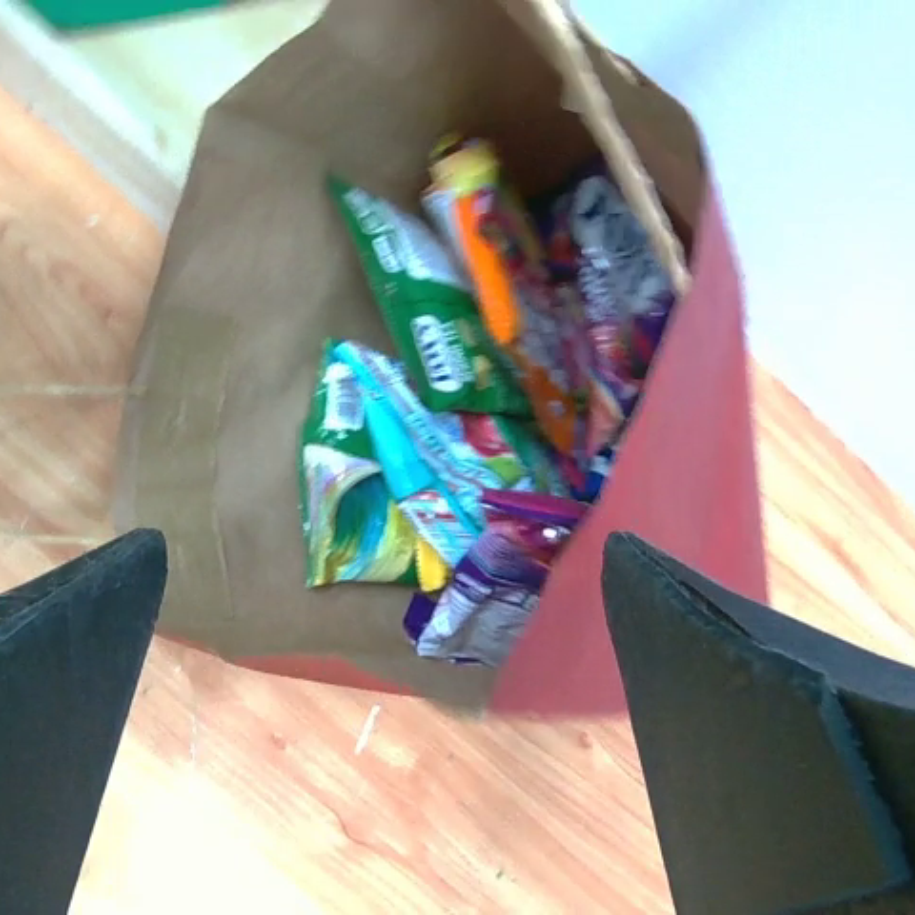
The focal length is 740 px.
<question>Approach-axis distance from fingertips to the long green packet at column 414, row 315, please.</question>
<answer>203 millimetres</answer>
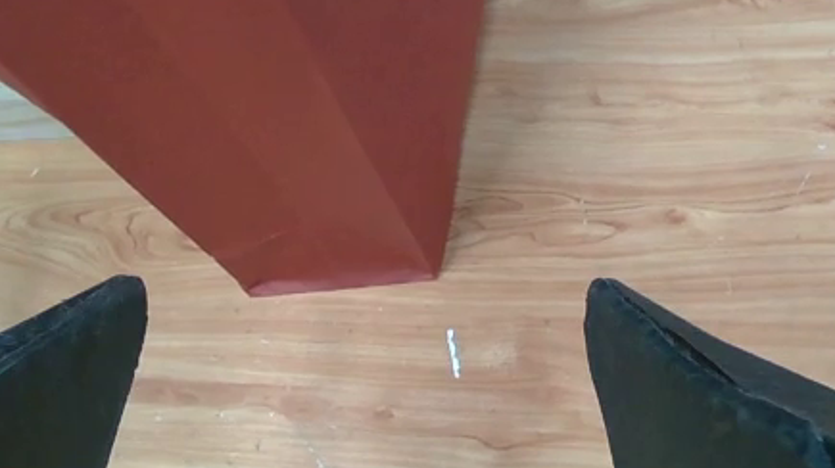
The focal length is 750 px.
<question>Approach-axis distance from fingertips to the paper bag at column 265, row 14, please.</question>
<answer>122 millimetres</answer>
